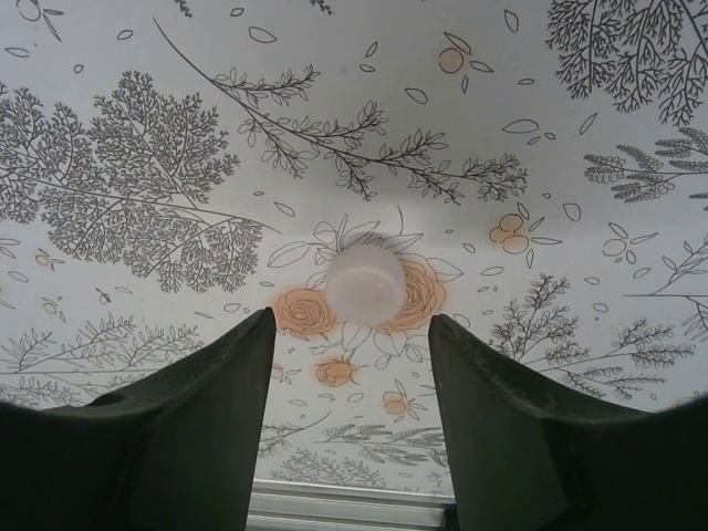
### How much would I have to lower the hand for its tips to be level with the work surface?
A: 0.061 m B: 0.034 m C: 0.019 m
B

